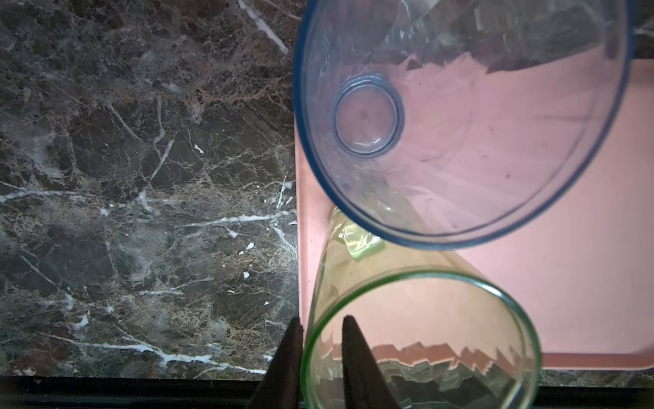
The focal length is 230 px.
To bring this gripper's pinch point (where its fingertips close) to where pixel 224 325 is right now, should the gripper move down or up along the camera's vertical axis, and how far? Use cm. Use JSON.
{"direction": "down", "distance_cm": 8.0}

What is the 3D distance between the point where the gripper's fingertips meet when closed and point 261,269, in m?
0.152

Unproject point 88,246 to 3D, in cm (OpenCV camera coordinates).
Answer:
(-23.3, 4.6, 23.2)

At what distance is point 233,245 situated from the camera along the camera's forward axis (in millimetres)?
227

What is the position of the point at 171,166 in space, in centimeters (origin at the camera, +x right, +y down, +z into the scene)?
(-13.5, -2.6, 21.0)

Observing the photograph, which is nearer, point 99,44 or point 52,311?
point 99,44

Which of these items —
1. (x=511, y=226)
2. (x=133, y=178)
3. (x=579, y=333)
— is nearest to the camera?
(x=511, y=226)

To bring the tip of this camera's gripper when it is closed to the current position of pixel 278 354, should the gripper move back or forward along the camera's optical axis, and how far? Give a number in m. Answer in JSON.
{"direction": "back", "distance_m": 0.021}

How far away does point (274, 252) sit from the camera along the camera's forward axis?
0.228 meters

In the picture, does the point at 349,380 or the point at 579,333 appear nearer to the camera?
the point at 349,380

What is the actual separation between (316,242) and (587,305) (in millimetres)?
279

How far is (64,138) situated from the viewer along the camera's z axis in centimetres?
20.6

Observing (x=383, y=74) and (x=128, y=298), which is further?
(x=128, y=298)

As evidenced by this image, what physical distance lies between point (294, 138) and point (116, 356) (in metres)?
0.312

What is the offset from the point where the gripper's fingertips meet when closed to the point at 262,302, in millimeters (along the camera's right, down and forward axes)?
(-60, 52, 149)

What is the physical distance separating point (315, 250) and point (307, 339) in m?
0.143

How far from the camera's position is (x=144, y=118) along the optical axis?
0.200m

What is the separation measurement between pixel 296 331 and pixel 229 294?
7.37 inches

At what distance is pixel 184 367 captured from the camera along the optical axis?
0.266 metres

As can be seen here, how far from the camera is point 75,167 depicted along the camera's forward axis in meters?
0.212

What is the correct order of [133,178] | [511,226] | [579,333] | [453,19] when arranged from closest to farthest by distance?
1. [511,226]
2. [453,19]
3. [133,178]
4. [579,333]

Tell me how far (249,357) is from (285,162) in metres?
0.212

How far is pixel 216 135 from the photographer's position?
0.202 meters

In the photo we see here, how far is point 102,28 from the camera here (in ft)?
0.605

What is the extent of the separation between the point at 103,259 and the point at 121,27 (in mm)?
203

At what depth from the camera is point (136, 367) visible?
26.8 cm

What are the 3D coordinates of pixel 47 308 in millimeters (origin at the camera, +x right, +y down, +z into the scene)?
(-297, 114, 251)
